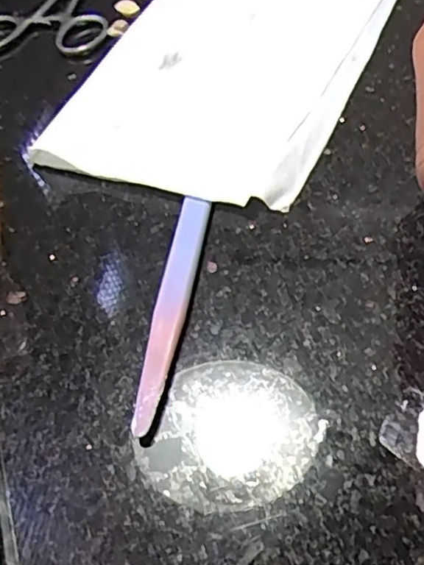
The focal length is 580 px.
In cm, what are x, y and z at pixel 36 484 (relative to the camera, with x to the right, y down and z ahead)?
(-4.4, 5.1, 14.5)

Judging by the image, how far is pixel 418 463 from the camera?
0.131m

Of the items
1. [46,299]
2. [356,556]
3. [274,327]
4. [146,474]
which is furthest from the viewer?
[46,299]

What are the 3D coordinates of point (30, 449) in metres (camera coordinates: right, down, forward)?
(-0.047, 0.044, 0.151)

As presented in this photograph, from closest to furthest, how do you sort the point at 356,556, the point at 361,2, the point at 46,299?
1. the point at 356,556
2. the point at 46,299
3. the point at 361,2

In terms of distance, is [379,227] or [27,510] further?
[379,227]

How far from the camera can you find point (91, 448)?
5.84 inches

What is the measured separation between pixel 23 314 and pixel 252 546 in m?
0.099

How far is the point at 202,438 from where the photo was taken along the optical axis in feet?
0.475

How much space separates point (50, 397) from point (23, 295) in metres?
0.040

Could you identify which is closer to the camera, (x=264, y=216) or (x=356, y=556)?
(x=356, y=556)

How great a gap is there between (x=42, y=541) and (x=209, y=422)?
48 mm

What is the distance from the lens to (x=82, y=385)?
161 millimetres

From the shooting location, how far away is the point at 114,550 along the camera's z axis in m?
0.131

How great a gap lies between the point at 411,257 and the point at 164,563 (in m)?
0.108

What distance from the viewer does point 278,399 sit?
0.148 m

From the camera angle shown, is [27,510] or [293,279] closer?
[27,510]

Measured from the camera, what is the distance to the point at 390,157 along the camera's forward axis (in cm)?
19.6

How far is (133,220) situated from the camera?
19.7 cm

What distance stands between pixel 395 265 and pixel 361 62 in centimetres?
20.8

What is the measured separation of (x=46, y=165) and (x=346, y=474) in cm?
15.6

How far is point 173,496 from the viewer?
0.137m

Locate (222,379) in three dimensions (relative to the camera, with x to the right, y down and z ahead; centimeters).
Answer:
(0.3, 2.6, 15.4)
